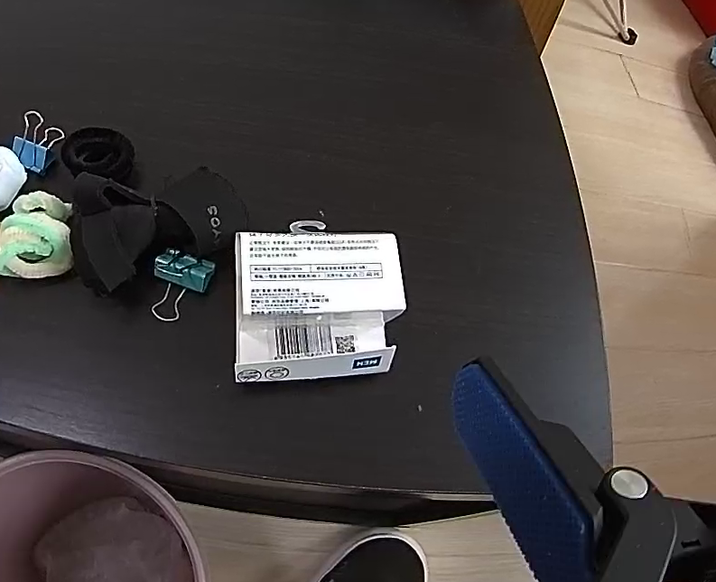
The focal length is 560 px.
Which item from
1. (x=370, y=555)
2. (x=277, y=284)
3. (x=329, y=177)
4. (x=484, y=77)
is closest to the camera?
(x=277, y=284)

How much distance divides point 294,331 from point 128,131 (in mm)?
152

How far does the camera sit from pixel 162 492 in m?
0.363

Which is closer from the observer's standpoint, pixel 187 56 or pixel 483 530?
pixel 187 56

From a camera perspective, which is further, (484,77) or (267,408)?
(484,77)

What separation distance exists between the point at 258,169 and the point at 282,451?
146 mm

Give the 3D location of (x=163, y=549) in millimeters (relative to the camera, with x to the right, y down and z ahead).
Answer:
(-177, 266, 492)

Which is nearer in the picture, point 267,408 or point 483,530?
point 267,408

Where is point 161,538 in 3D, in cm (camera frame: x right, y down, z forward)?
(-18.1, 25.5, 49.6)

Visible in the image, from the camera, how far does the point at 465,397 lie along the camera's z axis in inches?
4.50

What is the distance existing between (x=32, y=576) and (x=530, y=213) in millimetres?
543

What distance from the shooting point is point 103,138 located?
0.261 metres

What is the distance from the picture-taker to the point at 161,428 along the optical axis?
0.716 ft

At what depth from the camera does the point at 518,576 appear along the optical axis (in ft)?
1.916

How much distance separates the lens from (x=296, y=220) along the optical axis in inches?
10.84

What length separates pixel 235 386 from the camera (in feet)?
0.765

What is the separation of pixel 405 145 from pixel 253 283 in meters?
0.144

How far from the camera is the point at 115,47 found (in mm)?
310

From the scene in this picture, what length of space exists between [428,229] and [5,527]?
0.427m

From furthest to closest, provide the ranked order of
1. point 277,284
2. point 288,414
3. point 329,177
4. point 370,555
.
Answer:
point 370,555 → point 329,177 → point 288,414 → point 277,284

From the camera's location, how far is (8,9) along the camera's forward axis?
1.030 ft

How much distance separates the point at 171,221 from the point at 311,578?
45.9 centimetres

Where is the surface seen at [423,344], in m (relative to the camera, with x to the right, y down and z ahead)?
(0.031, 0.025, 0.258)
